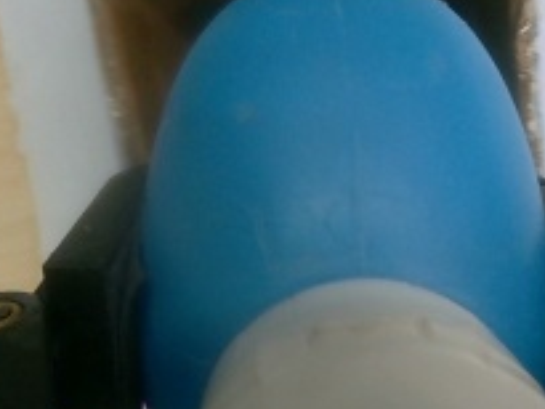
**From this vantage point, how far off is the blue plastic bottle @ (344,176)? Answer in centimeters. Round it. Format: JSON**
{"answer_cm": 7}

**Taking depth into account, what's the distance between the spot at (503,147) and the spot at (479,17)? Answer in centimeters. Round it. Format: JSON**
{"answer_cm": 7}

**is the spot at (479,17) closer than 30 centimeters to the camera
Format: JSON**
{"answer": true}

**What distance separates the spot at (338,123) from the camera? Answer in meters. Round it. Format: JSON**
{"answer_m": 0.08}

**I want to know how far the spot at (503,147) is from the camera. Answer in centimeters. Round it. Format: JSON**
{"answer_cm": 8}

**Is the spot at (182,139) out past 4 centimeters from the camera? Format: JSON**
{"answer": true}

